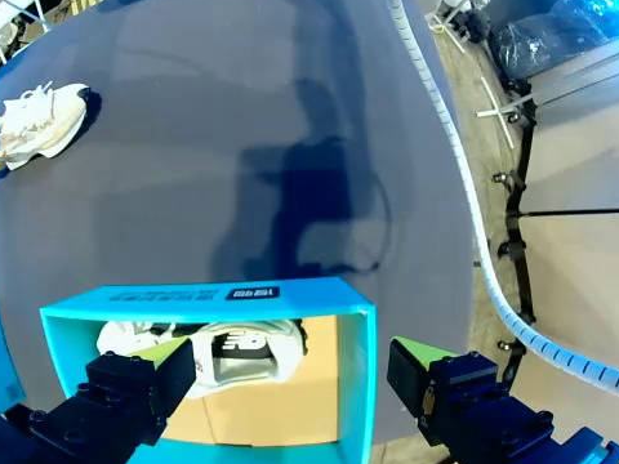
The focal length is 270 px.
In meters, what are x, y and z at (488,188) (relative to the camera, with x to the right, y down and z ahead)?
(1.002, -0.244, 1.278)

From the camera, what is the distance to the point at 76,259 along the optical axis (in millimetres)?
322

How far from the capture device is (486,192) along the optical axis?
4.187ft

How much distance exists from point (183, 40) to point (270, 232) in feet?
1.182

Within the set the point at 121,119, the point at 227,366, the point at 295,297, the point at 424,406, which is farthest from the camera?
the point at 121,119

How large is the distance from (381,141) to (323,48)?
0.180 meters

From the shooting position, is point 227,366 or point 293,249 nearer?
point 227,366

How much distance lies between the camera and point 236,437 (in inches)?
13.57

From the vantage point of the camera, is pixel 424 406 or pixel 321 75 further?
pixel 321 75

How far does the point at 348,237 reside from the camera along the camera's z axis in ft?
1.208

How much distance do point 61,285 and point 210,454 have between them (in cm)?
38.5

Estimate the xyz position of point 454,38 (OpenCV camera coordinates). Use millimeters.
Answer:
(957, -1250, 1241)

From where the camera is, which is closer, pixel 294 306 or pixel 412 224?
pixel 294 306

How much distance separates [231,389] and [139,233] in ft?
0.877

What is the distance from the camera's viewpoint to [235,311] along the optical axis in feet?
0.737

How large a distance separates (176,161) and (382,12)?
1.495ft

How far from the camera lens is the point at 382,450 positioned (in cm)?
121.2

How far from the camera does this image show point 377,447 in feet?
3.958

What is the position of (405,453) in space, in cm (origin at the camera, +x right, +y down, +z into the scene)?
(64.0, 139.3, 122.9)

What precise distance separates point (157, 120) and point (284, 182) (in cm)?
21.7

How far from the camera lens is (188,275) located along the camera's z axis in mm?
345

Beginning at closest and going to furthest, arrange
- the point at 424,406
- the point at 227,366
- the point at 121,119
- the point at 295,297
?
the point at 424,406, the point at 295,297, the point at 227,366, the point at 121,119

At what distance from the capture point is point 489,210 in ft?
4.197
